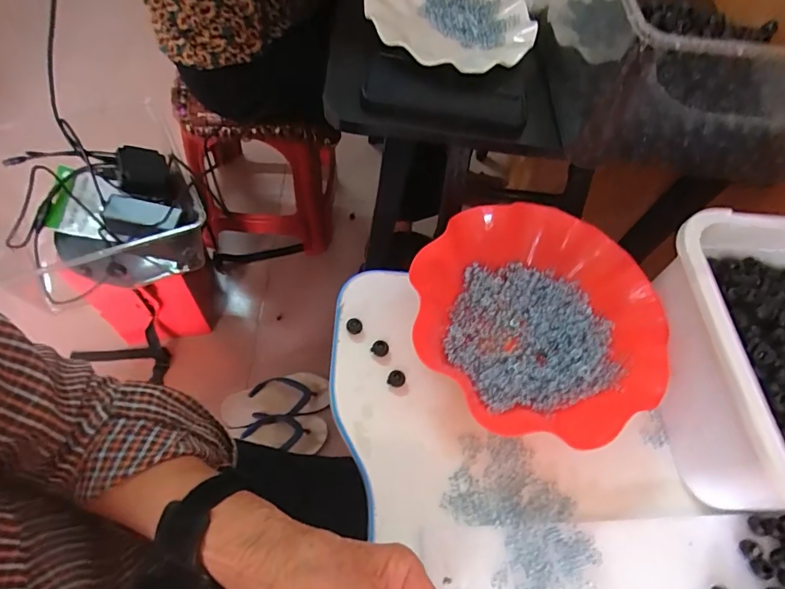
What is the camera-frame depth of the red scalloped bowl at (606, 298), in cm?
42.6
